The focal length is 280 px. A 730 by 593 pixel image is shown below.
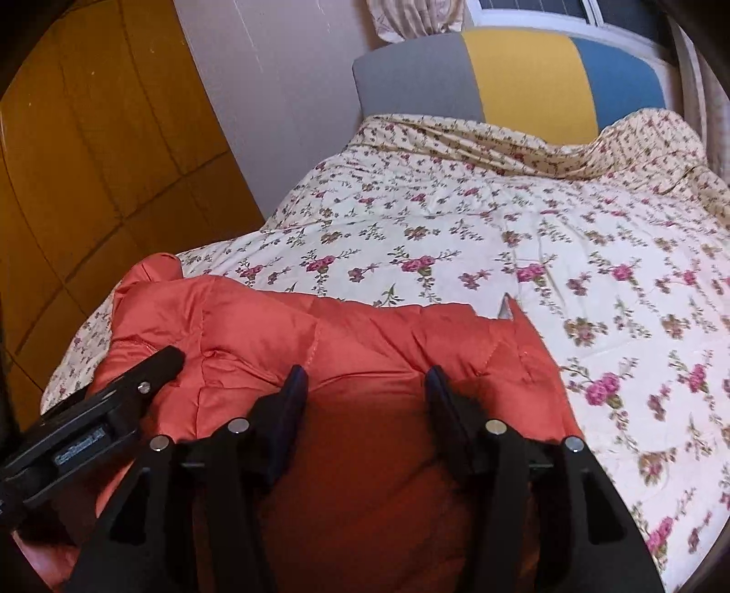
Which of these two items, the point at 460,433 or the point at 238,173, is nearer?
the point at 460,433

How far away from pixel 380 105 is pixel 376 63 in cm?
14.9

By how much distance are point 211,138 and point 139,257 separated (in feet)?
2.674

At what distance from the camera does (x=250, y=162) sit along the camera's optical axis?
133.9 cm

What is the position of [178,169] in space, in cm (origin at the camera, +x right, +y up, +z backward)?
(-93.7, 69.0, -107.6)

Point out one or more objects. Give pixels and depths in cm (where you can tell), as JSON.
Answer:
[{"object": "jacket", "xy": [365, 329], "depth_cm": 13.9}, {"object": "quilt", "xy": [502, 227]}]

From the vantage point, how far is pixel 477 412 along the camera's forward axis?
8.3 centimetres

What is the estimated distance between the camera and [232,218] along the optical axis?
1469mm

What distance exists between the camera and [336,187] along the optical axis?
62.7cm

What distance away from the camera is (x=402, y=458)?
95 millimetres

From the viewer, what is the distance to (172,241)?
1088mm

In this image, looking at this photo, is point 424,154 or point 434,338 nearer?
point 434,338

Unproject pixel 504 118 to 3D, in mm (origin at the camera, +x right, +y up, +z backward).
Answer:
(394, 526, -593)

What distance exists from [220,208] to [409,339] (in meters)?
1.596

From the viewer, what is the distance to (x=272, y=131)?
116.2 cm

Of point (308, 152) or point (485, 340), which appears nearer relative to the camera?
point (485, 340)

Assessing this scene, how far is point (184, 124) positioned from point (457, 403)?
170.6 cm

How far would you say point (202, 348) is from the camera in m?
0.129
